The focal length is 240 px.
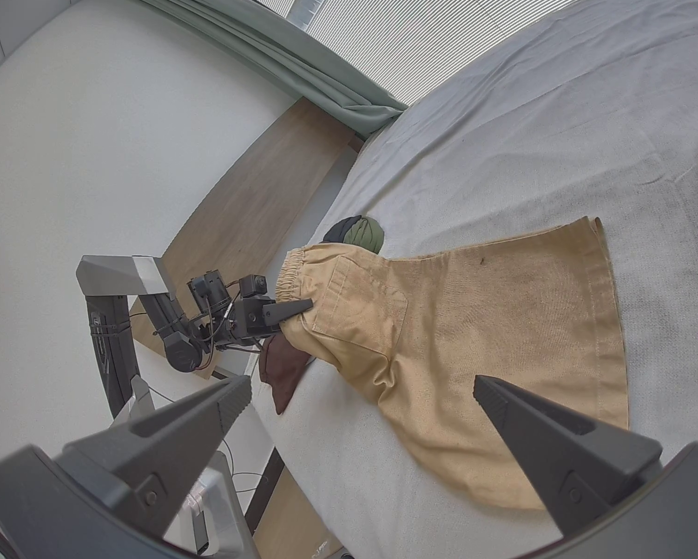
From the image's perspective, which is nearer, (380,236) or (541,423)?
(541,423)

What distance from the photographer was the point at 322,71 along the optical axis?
0.975 m

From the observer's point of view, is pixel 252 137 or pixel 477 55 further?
pixel 252 137

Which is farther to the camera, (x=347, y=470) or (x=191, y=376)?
(x=191, y=376)

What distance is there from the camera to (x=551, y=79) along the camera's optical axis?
0.924 feet

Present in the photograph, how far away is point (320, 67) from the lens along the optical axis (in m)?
0.954

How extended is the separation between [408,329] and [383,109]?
47.35 inches

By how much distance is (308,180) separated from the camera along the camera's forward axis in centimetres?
114.3

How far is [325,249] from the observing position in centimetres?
31.8

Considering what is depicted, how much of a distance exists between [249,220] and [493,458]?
107.3 centimetres

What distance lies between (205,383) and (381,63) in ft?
5.416

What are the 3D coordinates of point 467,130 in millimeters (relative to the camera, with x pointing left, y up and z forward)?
(-273, 338, 455)

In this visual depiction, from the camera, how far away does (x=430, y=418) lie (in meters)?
0.231

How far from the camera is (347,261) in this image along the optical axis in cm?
31.5

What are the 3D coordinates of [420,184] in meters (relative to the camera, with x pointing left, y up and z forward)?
(-0.164, 0.215, 0.511)

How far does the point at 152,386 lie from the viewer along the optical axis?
0.750m

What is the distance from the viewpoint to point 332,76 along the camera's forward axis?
0.991 m

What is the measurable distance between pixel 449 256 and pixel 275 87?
148.7 cm

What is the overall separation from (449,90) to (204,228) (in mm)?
1114

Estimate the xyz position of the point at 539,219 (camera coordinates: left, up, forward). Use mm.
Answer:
(-224, 67, 228)

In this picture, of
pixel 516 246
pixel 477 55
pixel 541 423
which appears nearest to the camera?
pixel 541 423

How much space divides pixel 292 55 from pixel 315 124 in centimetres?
40.3

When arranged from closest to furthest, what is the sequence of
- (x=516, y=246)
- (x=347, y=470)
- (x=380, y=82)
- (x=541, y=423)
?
(x=541, y=423)
(x=516, y=246)
(x=347, y=470)
(x=380, y=82)
